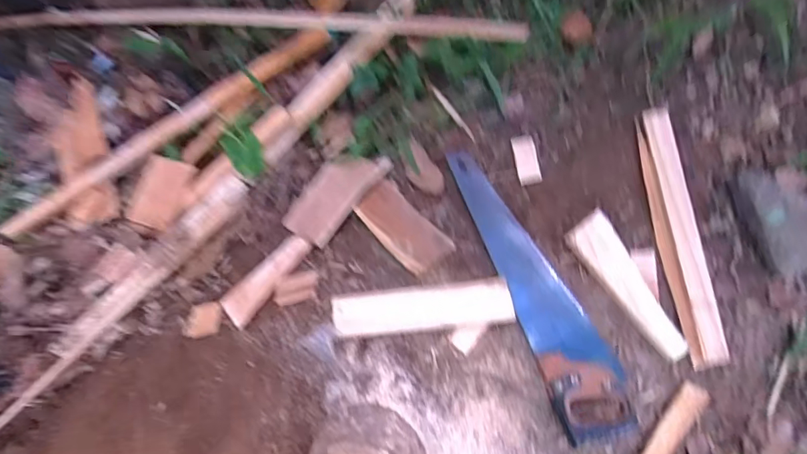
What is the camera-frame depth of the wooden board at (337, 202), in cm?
93.1
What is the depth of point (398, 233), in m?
0.85
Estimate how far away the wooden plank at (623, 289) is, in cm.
77.8
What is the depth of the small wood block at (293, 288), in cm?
85.5
